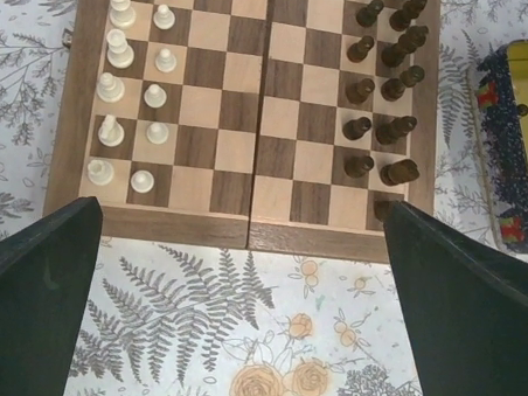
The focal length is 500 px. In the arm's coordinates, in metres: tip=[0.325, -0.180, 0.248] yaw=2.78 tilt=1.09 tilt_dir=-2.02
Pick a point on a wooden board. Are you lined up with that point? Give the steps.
Wooden board: pixel (313, 220)
Where the gripper would land if lowered vertically: (199, 236)
Offset right in the image ≈ 0.084 m
Offset up in the image ≈ 0.013 m
Image right, in the arm's axes = (cos(yaw), sin(yaw)) = (cos(2.78), sin(2.78)) = (-0.935, 0.354)
Image up, in the arm's axes = (-sin(yaw), cos(yaw)) = (-0.354, -0.935)
Move = offset right × image right + offset up × image up = 0.084 × (-0.935, 0.354) + 0.013 × (-0.354, -0.935) = (-0.083, 0.018) m
Goal = tip + move = (0.325, -0.180) + (-0.083, 0.018) = (0.242, -0.162) m
Length of the move = √((-0.083)² + 0.018²) = 0.085 m
Lined up (within 0.02 m)? 0.085 ≥ 0.02, so no
